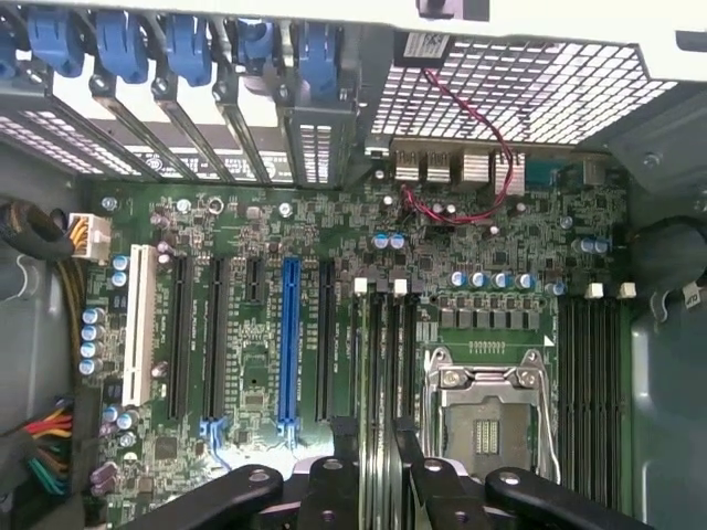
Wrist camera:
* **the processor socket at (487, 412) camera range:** 251 millimetres
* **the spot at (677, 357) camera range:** 234 millimetres
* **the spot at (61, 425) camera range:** 210 millimetres
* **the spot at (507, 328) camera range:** 254 millimetres
